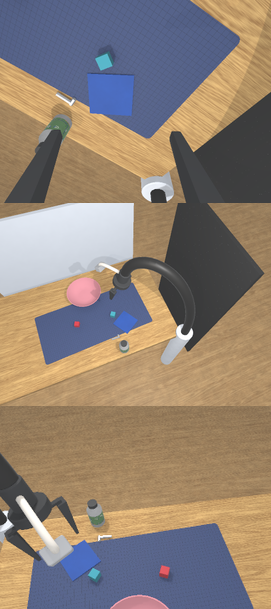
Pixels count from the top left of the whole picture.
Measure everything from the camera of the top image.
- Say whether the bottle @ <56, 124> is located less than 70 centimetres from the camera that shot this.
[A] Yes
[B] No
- A
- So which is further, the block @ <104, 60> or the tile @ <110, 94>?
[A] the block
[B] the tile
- B
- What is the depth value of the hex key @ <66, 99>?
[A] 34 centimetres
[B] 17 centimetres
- A
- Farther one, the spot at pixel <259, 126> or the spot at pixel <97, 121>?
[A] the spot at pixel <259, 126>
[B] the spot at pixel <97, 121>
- A
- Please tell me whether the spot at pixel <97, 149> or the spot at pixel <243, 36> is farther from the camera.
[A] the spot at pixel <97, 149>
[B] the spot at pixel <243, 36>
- A
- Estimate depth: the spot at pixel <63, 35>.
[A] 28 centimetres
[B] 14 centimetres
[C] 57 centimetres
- A
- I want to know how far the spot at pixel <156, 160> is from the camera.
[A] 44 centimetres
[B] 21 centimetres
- A
